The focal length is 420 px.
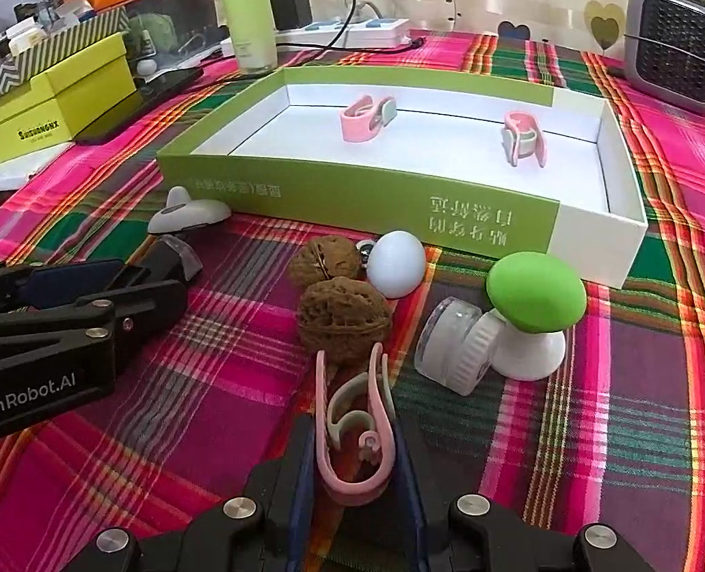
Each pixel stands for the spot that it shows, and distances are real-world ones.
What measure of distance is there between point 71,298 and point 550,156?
271 millimetres

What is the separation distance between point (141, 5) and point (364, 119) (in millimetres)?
518

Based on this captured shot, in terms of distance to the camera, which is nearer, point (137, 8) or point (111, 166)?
point (111, 166)

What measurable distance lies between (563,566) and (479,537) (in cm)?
1.8

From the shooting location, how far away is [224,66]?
19.04 inches

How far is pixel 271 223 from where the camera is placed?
0.209 m

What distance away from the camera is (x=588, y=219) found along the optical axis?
0.140m

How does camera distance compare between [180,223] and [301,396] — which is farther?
[180,223]

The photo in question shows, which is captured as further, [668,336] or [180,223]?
[180,223]

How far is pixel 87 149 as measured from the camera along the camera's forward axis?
13.94 inches

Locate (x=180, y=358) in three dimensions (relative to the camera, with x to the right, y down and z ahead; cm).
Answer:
(-6.8, 2.8, 15.6)

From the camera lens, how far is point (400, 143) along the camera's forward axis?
0.829 feet

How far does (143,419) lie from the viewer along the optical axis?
137 mm

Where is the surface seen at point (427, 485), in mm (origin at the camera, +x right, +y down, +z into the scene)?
(16, 41, 80)

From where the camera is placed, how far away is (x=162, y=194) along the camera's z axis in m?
0.249

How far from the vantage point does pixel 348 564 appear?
0.321 ft

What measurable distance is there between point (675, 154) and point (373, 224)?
0.249m

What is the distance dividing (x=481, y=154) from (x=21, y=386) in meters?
0.246

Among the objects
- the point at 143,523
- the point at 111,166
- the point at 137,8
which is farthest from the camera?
the point at 137,8

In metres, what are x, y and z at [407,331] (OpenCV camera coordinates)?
(0.020, 0.017, 0.153)

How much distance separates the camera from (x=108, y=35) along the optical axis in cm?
43.5

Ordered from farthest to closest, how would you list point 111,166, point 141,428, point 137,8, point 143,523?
point 137,8, point 111,166, point 141,428, point 143,523

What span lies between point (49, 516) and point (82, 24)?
0.563 meters
